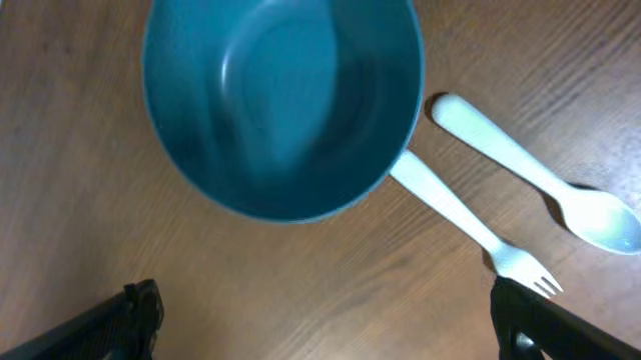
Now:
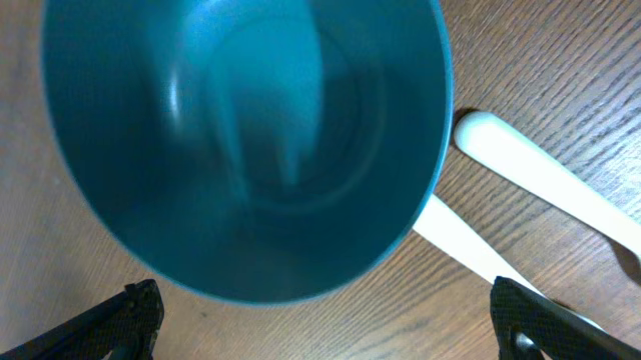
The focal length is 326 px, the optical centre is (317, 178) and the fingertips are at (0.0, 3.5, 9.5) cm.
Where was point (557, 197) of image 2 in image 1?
[505, 160]
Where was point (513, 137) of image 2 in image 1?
[474, 115]
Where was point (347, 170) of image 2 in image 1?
[351, 137]
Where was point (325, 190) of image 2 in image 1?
[334, 151]
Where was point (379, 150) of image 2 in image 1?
[376, 120]
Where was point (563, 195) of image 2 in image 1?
[509, 159]
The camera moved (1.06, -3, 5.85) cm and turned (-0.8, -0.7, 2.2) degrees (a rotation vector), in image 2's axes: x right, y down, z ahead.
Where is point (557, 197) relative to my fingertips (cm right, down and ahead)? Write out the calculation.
Same point in image 1: (505, 160)
Lens distortion: small
Corrected for the turn = (505, 160) rotated by (0.8, 0.7, -2.2) degrees = (510, 148)
Parallax in y = 148 - 197 = -49 px
Pixels from centre = 148 - 178 = -30 px
Depth = (focal length * move down - pixels from centre * move ahead) / parallax = (326 * (-3) - (-30) * 5.85) / (-49) = (-978 - (-175.5)) / (-49) = -802.5 / (-49) = 16.4 cm
Right of the camera = (x - centre x) * depth / focal length = (557 - 317) * 16.4 / 326 = 12.1 cm
Down from the camera = (y - centre y) * depth / focal length = (197 - 178) * 16.4 / 326 = 1.0 cm
From the fingertips = (right, down, depth) - fingertips = (12.1, 1.0, 16.4) - (0.0, 3.5, 9.5) = (12.1, -2.5, 6.9) cm
Between the fingers? no
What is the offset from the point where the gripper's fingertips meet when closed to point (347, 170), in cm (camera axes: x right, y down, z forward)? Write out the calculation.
Same point in image 1: (351, 137)
Lens distortion: small
Corrected for the turn = (351, 137) rotated by (0.8, 0.7, -2.2) degrees = (353, 131)
Parallax in y = 131 - 170 = -39 px
Pixels from centre = 131 - 178 = -47 px
Depth = (focal length * move down - pixels from centre * move ahead) / parallax = (326 * (-3) - (-47) * 5.85) / (-39) = (-978 - (-274.95)) / (-39) = -703.05 / (-39) = 18.0 cm
Right of the camera = (x - centre x) * depth / focal length = (347 - 317) * 18.0 / 326 = 1.7 cm
Down from the camera = (y - centre y) * depth / focal length = (170 - 178) * 18.0 / 326 = -0.4 cm
From the fingertips = (right, down, depth) - fingertips = (1.7, -0.4, 18.0) - (0.0, 3.5, 9.5) = (1.7, -3.9, 8.5) cm
Between the fingers? no
